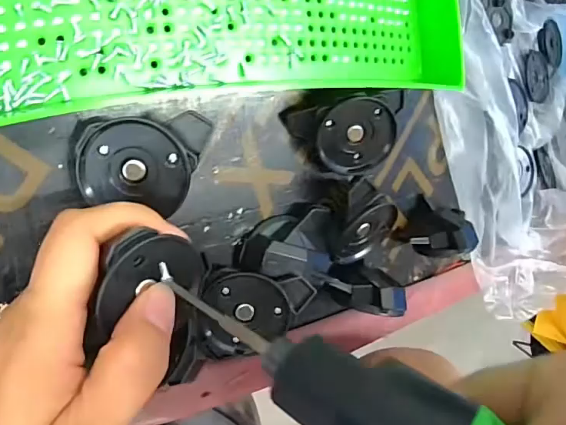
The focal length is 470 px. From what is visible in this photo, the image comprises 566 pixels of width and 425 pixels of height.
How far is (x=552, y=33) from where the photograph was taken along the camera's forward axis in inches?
14.37

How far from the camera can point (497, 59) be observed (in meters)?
0.278

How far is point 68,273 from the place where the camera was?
13.3 cm

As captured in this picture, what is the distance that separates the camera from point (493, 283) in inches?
13.59

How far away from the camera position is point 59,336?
0.417ft

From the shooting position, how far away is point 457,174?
0.305 meters

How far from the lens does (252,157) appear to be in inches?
8.76

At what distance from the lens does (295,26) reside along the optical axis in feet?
0.674

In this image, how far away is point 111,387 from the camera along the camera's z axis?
129 millimetres

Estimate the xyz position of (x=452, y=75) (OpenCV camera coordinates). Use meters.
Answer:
(0.107, -0.082, 0.267)
